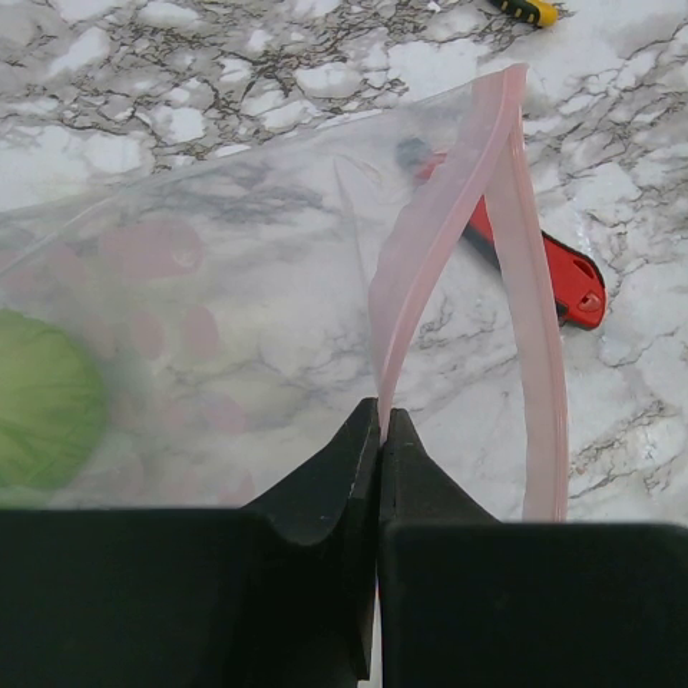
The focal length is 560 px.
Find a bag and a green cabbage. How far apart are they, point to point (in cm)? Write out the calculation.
Bag: pixel (244, 294), depth ≈ 33.3 cm
Green cabbage: pixel (23, 393), depth ≈ 24.8 cm
Difference across the image ≈ 9.2 cm
Depth difference = 33.3 - 24.8 = 8.5 cm
Total distance = √(difference across the image² + depth difference²) = √(9.2² + 8.5²) = 12.5 cm
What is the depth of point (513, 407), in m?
0.347
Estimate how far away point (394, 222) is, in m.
0.342
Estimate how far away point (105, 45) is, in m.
0.330
